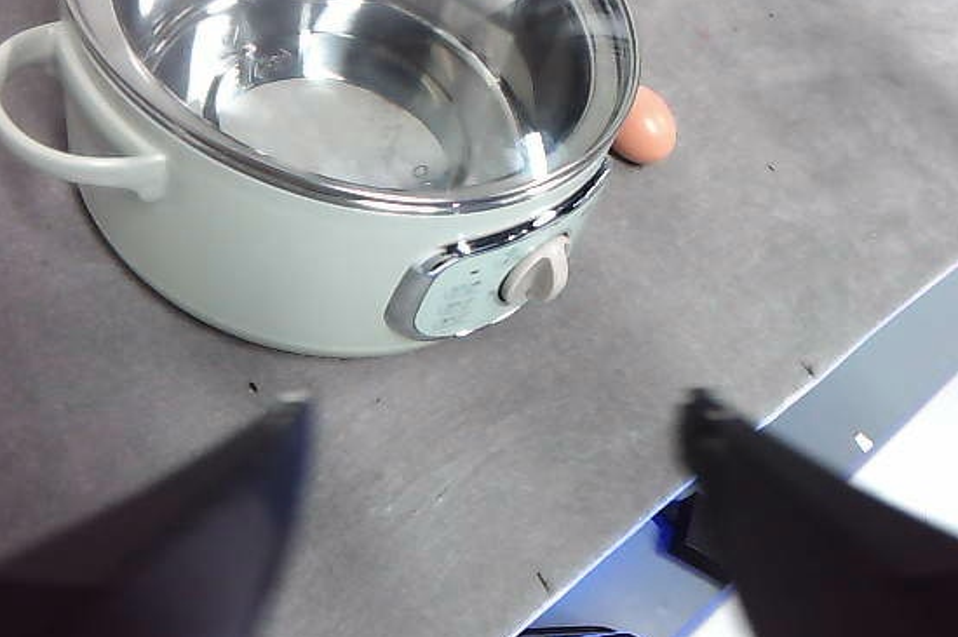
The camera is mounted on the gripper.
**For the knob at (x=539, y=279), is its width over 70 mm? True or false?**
False.

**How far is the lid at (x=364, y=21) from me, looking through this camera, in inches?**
17.4 in.

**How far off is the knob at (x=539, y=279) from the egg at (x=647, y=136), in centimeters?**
21.1 cm.

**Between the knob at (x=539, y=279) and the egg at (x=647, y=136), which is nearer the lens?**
The knob.

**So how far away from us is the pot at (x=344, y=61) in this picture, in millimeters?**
457 mm.

